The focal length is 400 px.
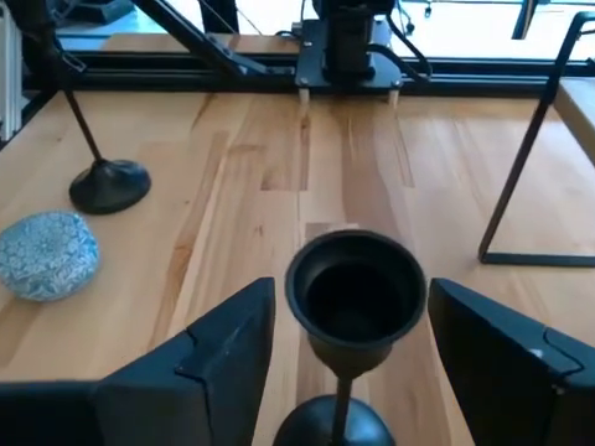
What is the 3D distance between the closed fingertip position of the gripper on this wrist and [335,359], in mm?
22

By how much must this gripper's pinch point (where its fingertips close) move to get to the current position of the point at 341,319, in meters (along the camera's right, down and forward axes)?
(-0.005, 0.008, 0.001)

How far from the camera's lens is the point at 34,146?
430mm

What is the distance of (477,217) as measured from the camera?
339mm

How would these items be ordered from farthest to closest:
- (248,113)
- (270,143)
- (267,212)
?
(248,113)
(270,143)
(267,212)

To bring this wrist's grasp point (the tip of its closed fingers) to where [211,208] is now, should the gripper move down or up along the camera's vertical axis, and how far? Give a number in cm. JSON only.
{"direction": "up", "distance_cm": 3.1}

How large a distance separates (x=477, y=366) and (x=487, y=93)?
48.3cm

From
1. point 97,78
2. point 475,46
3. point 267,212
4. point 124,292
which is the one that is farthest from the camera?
point 475,46

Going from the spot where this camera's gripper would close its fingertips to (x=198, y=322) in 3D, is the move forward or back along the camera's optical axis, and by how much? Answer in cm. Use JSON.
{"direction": "back", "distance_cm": 3.0}

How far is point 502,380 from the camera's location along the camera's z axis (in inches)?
2.76

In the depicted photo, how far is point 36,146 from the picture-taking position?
430 millimetres

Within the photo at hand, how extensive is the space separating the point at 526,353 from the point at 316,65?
48.3cm

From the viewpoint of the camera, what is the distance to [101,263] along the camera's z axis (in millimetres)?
317

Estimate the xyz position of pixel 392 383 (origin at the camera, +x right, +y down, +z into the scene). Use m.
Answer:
(0.058, 0.098, 0.242)

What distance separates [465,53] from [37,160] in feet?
1.780

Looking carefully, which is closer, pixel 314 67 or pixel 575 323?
pixel 575 323

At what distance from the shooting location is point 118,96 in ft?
1.643

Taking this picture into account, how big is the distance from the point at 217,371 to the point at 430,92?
489 mm

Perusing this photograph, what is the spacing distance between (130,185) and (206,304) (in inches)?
5.64

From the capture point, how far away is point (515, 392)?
6.6 cm

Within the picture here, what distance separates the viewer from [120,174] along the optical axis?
362mm

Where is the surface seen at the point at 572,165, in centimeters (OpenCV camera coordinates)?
(27.6, -5.8, 38.5)

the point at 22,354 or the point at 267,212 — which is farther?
the point at 267,212

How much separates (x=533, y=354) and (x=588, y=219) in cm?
34.5

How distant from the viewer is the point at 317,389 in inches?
9.51

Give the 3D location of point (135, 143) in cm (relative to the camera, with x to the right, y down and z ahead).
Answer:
(-16.8, -8.3, 42.9)

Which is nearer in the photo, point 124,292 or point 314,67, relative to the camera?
point 124,292
